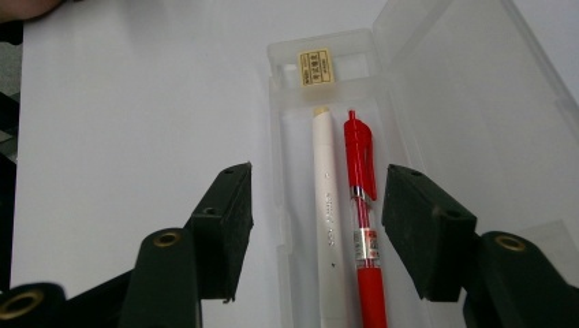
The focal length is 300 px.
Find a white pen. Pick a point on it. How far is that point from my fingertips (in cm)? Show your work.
Where the fingertips would meet: at (312, 181), depth ≈ 11.2 cm
White pen: at (331, 245), depth ≈ 15.0 cm
Ahead = object depth − fingertip depth = 15.0 − 11.2 = 3.8 cm
Right of the fingertips ≈ 1.2 cm
Down from the fingertips ≈ 3.5 cm
Distance = √(ahead² + right² + down²) = √(3.8² + 1.2² + 3.5²) = 5.3 cm
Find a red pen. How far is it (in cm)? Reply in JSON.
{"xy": [357, 130], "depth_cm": 17.8}
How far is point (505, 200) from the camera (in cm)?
15.4
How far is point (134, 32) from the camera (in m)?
0.266
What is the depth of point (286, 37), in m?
0.234
